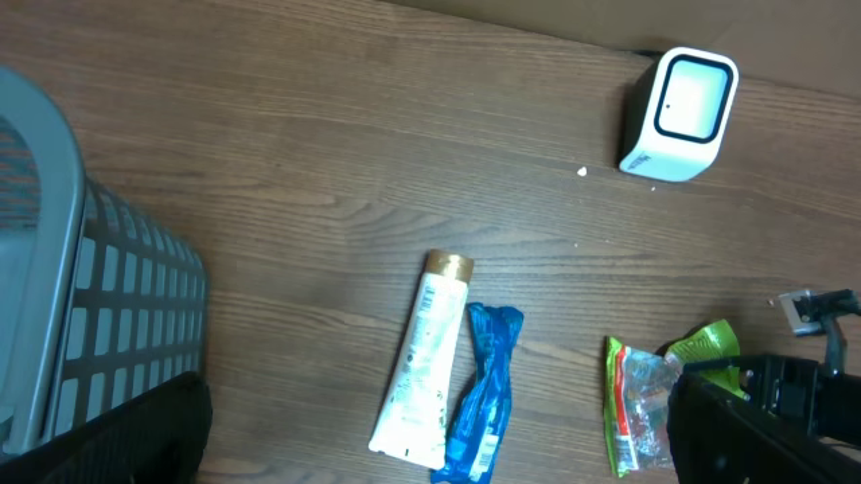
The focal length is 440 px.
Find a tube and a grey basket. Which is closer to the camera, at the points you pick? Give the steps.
Tube: at (408, 437), depth ≈ 43.3 cm
Grey basket: at (102, 277), depth ≈ 24.1 cm
Comparison: 24.1 < 43.3
Closer: grey basket
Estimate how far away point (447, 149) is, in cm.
50.9
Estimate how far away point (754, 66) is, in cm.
53.9
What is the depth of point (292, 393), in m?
0.45
